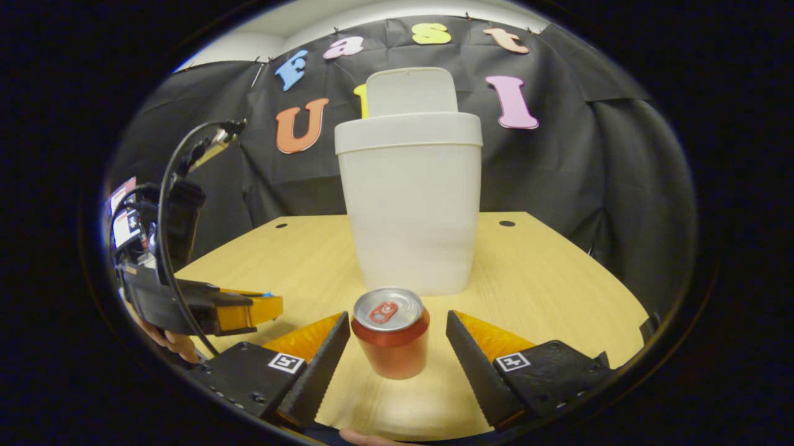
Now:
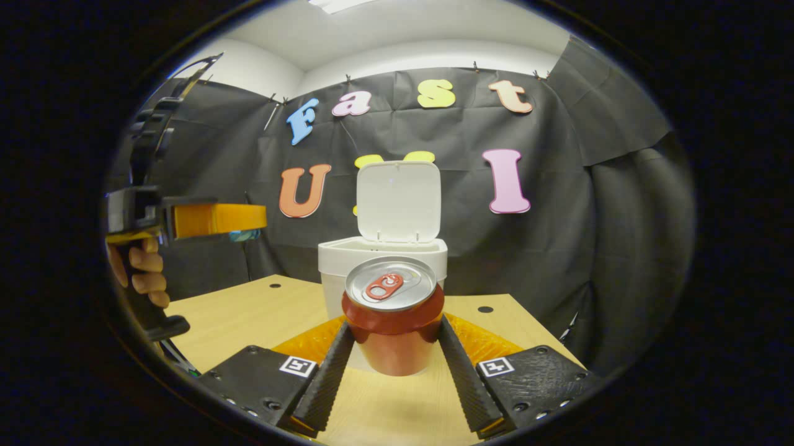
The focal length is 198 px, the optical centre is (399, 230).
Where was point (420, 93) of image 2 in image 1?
[415, 33]
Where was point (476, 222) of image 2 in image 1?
[486, 136]
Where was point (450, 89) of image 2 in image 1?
[445, 30]
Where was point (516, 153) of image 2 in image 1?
[518, 80]
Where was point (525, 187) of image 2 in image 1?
[531, 108]
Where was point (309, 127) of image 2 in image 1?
[300, 73]
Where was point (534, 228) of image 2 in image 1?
[544, 146]
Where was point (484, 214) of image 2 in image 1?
[493, 128]
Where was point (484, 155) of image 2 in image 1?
[487, 79]
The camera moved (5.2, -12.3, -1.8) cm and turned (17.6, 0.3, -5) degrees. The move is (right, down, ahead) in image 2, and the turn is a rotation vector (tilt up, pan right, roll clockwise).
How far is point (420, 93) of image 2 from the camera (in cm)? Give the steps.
Match in image 1: (415, 33)
Lens distortion: too large to triangulate
Depth by eye: about 78.0 cm
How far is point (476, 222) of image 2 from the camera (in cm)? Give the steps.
Match in image 1: (486, 136)
Lens distortion: too large to triangulate
Depth by eye: about 69.9 cm
